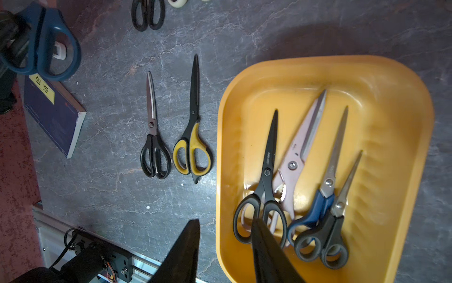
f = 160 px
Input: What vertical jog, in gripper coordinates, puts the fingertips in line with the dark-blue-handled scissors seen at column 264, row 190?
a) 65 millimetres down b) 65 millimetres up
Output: a) 65 millimetres down
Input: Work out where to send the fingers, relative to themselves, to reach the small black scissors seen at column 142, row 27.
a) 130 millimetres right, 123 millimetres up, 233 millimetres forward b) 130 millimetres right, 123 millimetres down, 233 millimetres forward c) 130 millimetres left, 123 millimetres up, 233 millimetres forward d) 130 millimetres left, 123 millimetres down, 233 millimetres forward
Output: c) 130 millimetres left, 123 millimetres up, 233 millimetres forward
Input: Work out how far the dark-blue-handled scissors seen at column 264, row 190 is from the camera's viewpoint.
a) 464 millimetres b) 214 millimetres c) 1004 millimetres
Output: b) 214 millimetres
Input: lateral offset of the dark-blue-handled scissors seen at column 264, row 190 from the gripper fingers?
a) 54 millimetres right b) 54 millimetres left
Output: a) 54 millimetres right
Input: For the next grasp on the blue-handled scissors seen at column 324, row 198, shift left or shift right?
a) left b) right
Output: b) right
